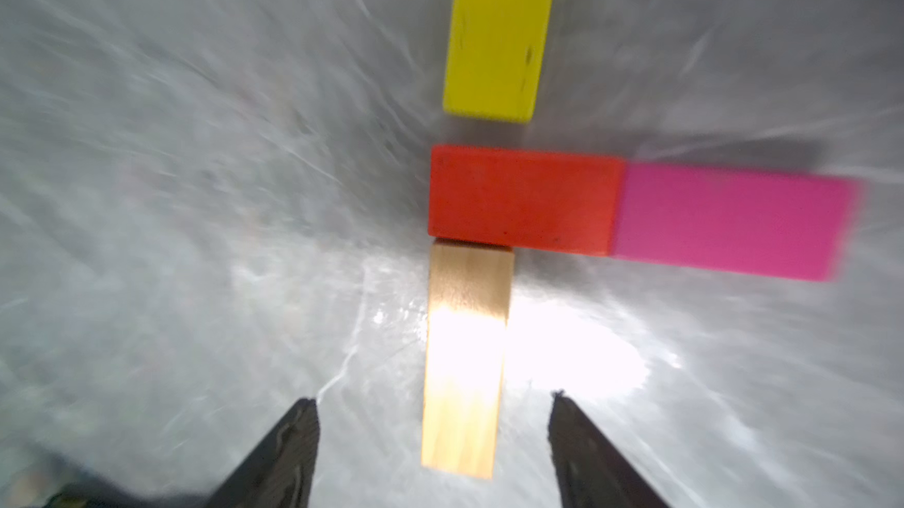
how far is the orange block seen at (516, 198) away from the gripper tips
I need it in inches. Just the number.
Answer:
3
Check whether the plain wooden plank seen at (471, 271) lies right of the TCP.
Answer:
Yes
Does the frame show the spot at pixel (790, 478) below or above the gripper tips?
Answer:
Below
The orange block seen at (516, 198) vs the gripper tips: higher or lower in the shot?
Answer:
Higher
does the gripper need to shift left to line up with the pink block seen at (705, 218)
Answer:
No
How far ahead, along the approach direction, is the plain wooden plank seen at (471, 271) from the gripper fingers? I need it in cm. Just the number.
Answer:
4
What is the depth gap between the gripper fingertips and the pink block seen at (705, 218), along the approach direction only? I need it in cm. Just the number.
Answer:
3
